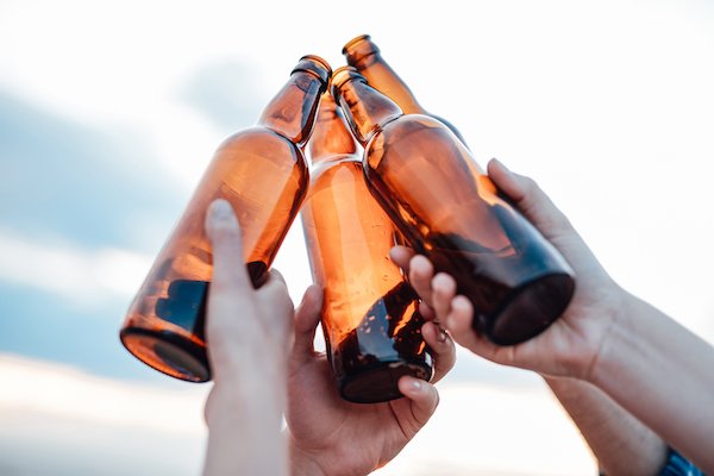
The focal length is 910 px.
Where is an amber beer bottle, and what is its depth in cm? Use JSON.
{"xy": [258, 211], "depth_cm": 54.8}
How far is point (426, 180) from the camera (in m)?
0.535
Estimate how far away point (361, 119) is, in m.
0.612
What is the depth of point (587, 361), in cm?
52.3
